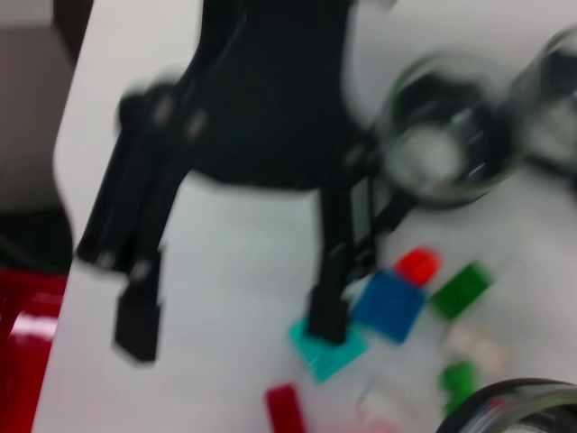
Q1. How much depth separates pixel column 132, row 87 from pixel column 15, row 221? Round it.
A1. About 25 inches.

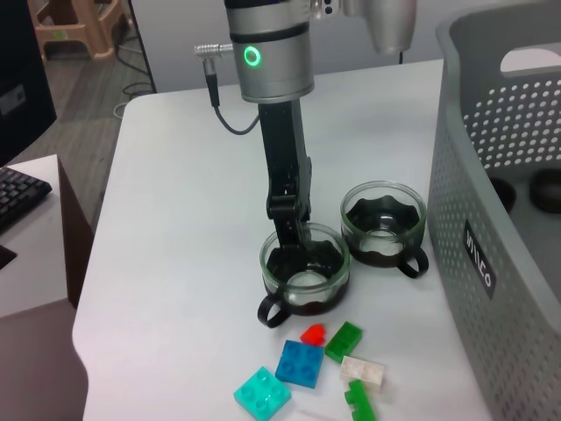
Q2. How much depth separates pixel column 189, row 23 from pixel column 103, row 23? Round it.
A2. About 59 inches.

